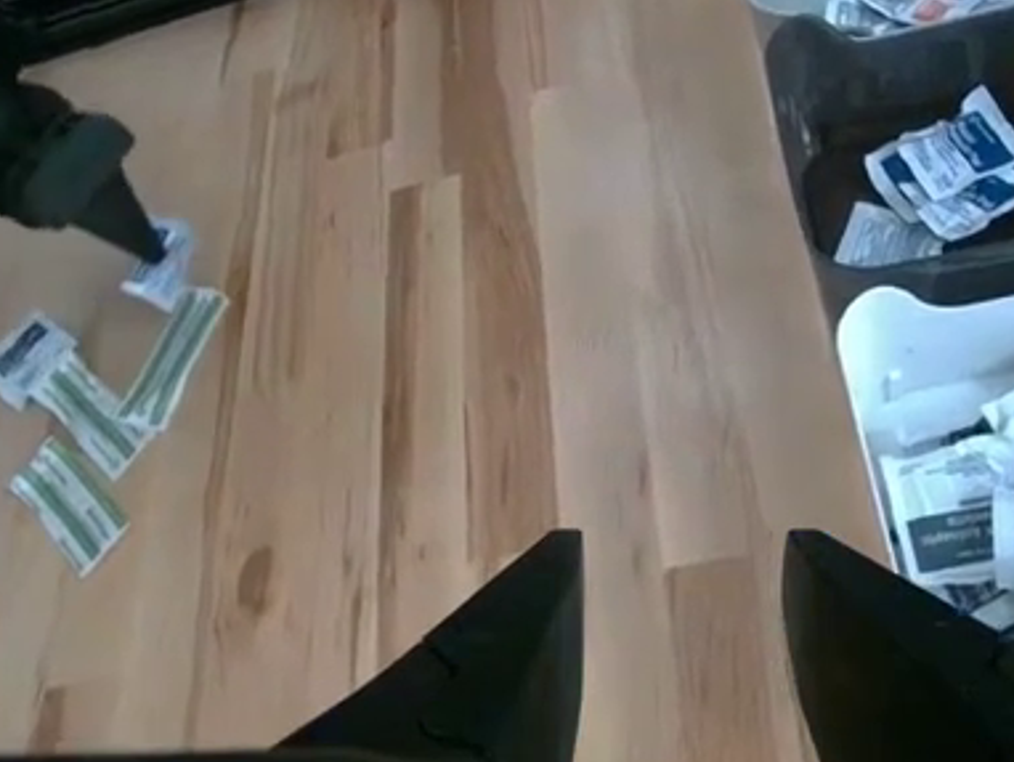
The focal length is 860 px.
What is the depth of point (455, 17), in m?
0.554
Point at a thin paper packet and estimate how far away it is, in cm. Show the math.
Location: (80, 516)
Endpoints: (42, 526), (96, 482)
Apparent size = √((96 − 42)² + (526 − 482)²) = 70 px
Real size ≈ 3.6 cm
Depth = focal length × real size ÷ apparent size = 860 × 3.6 ÷ 70 = 44.2 cm
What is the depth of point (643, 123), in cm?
47.4
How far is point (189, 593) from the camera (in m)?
0.415
